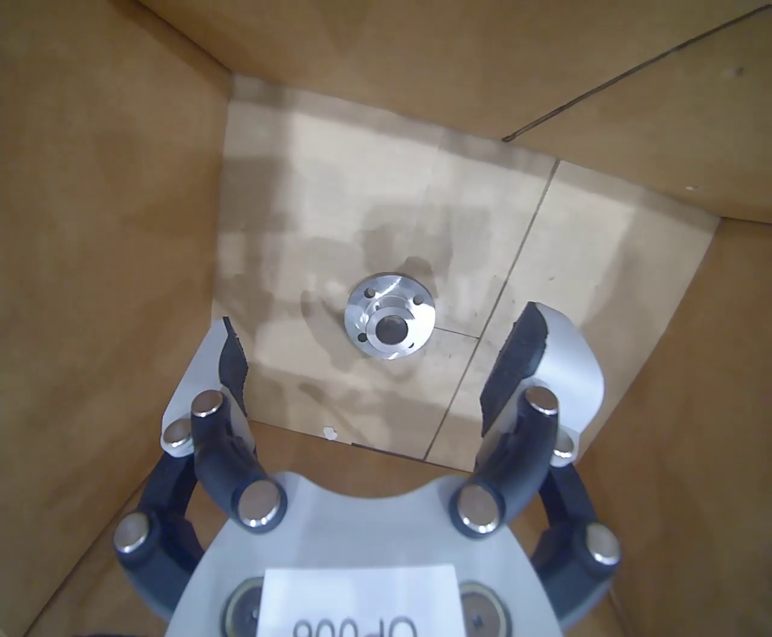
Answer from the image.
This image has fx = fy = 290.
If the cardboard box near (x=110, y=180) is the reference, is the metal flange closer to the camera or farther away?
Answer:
Farther.
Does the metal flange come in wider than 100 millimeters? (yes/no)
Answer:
No.
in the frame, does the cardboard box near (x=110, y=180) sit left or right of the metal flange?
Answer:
Left.
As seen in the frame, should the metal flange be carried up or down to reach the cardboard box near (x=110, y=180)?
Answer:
Up.
